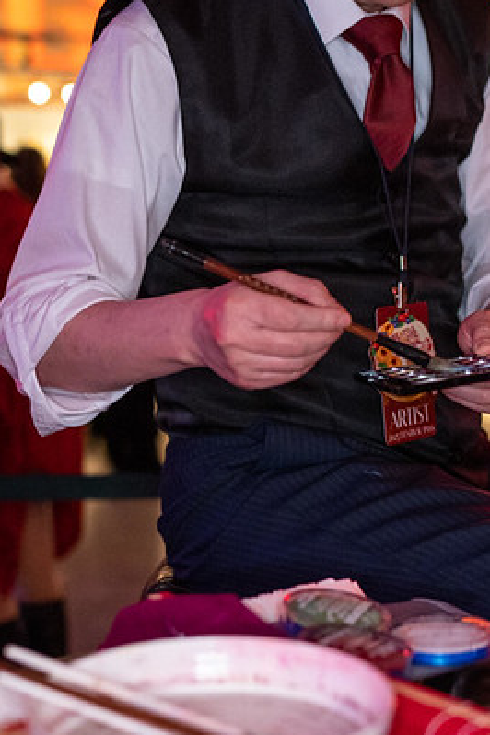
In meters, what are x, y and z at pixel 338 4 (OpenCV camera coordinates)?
(0.11, -0.42, 1.56)

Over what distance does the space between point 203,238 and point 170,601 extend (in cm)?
62

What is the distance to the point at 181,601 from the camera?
1.04 meters

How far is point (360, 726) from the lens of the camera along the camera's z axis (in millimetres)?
806

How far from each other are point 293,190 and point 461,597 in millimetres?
507

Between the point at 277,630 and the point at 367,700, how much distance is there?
8.5 inches

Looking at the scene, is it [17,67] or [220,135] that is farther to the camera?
[17,67]

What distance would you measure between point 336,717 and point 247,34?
929 mm

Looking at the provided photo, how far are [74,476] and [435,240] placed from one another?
4.72 feet

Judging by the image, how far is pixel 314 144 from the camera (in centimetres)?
153

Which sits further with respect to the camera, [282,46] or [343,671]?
[282,46]

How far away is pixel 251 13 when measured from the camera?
155 centimetres

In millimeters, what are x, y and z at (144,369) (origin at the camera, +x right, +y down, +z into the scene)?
(-99, 2, 1359)

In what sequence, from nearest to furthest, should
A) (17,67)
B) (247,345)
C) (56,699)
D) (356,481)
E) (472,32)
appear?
(56,699)
(247,345)
(356,481)
(472,32)
(17,67)

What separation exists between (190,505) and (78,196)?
36 centimetres

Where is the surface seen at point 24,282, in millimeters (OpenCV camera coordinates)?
(-236, -91, 1483)

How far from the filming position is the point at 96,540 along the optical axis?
4653 millimetres

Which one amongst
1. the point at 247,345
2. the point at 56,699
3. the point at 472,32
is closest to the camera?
the point at 56,699

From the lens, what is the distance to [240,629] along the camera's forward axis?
39.5 inches

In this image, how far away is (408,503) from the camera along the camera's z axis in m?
1.39

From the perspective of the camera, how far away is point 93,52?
153 cm

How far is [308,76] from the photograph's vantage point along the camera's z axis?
1538 millimetres

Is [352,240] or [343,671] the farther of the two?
[352,240]
